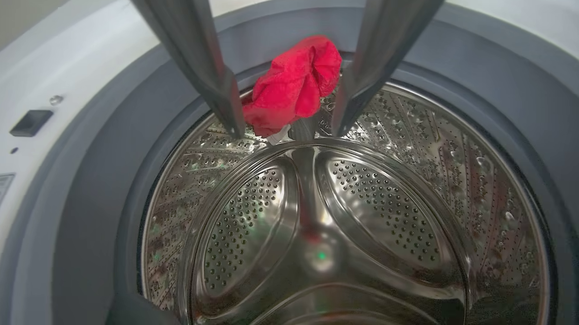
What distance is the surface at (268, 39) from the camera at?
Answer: Around 8.5 inches.
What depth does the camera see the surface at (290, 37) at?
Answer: Around 8.4 inches.
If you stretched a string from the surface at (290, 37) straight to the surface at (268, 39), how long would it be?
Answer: Around 0.9 inches.
